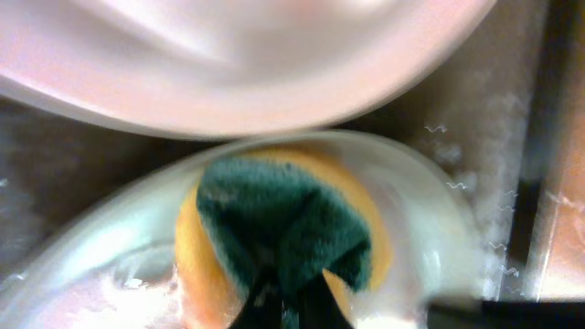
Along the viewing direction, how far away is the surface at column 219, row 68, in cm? 9.1 cm.
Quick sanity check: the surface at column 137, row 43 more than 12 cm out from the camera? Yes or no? No.
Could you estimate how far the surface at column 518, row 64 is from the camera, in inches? 5.9 in.
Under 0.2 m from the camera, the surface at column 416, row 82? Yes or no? Yes.
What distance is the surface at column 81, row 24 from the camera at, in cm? 7.3 cm.
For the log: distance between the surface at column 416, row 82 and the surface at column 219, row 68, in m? 0.082 m.
